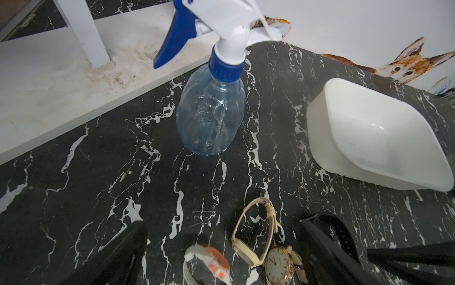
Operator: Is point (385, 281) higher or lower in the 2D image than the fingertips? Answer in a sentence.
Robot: Point (385, 281) is lower in the 2D image.
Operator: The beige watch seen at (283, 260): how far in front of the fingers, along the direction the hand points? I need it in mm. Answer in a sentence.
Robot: The approach-axis offset between the TCP and the beige watch seen at (283, 260) is 42 mm.
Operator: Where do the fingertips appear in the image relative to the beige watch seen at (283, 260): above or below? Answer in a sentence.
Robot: In the image, the fingertips are above the beige watch seen at (283, 260).
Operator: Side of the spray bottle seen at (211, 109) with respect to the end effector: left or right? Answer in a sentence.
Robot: Measured against the claw, the spray bottle seen at (211, 109) lies left.
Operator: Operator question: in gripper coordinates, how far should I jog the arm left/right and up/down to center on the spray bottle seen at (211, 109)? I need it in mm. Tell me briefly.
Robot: Shift 11 mm to the left and 42 mm up.
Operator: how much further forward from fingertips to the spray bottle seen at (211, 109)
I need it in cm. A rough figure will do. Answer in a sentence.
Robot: The gripper's remaining advance to be level with the spray bottle seen at (211, 109) is 9 cm.
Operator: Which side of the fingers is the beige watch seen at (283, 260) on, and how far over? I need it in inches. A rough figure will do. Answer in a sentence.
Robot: The horizontal offset in the image from the tool tip to the beige watch seen at (283, 260) is 3 in to the right.
